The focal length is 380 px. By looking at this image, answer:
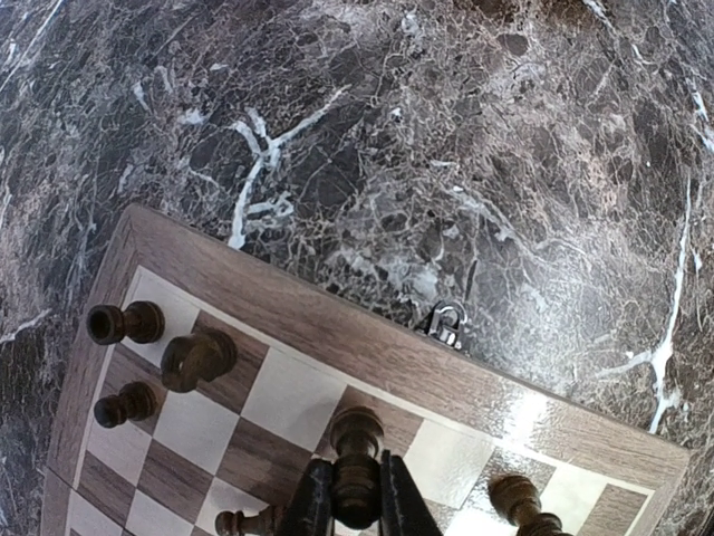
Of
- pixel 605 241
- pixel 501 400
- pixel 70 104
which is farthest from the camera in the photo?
pixel 70 104

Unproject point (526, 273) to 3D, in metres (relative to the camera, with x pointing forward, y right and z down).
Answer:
(0.154, 0.077, 0.002)

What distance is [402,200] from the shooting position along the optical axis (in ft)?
0.525

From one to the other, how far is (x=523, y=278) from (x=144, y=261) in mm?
159

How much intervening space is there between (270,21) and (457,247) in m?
0.151

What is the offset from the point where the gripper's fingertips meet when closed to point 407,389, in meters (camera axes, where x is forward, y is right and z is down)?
(0.037, 0.019, -0.012)

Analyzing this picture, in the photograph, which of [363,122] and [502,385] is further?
[363,122]

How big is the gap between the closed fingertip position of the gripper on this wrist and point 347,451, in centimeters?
0.7

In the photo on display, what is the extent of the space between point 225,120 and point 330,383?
129 mm

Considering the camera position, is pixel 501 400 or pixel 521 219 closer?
pixel 501 400

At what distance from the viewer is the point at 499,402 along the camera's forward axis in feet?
0.416

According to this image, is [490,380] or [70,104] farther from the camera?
[70,104]

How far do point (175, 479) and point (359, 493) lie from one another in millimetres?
101

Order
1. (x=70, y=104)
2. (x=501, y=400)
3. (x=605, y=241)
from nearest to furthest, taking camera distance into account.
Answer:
(x=501, y=400), (x=605, y=241), (x=70, y=104)

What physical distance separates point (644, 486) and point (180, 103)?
292 millimetres

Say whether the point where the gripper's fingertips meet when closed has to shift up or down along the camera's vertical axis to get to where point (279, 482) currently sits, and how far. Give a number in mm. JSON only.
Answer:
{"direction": "down", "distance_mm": 27}

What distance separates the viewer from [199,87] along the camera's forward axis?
0.563ft

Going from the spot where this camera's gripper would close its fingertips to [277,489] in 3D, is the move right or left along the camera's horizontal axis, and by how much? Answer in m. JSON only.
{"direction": "left", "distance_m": 0.029}

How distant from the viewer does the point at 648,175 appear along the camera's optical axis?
0.152 metres

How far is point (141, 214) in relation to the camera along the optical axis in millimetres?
142

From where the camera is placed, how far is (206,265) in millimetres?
138

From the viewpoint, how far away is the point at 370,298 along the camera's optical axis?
0.517ft

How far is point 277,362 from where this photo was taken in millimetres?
133

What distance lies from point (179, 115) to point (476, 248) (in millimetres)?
157

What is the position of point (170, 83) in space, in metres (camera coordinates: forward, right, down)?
(0.173, -0.095, -0.099)

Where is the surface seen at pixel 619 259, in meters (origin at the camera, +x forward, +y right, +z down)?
(0.151, 0.129, -0.005)

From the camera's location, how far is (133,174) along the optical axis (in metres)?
0.170
